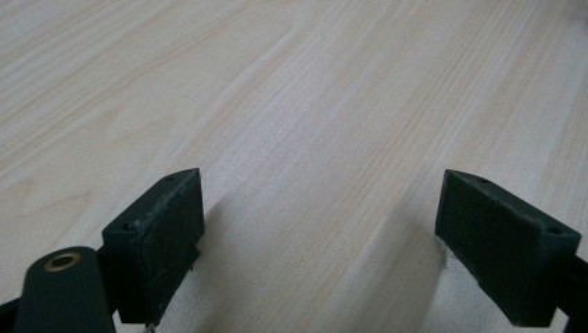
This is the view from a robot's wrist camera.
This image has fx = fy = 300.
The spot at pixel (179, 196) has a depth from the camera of 76 mm.
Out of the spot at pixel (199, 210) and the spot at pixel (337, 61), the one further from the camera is the spot at pixel (337, 61).
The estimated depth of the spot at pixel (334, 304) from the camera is 97 mm.
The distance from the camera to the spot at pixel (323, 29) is 149 mm.
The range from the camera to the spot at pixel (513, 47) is 146 mm.
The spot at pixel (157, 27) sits 147 mm from the camera.
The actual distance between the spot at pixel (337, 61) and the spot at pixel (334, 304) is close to 103 mm.
